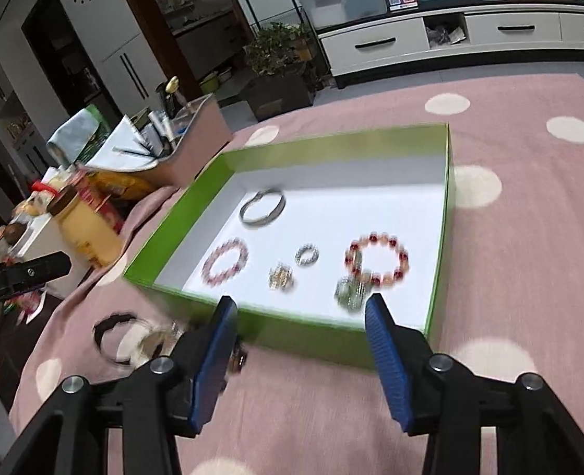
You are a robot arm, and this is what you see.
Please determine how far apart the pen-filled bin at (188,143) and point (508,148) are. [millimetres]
Around 498 mm.
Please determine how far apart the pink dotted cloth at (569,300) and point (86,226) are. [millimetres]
Around 586 mm.
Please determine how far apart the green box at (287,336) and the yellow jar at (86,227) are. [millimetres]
Around 392 mm.
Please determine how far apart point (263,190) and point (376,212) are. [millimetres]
Around 163 mm.
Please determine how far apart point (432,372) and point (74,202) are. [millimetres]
Around 505 mm.
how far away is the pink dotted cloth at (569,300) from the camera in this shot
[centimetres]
Around 16.9 cm.
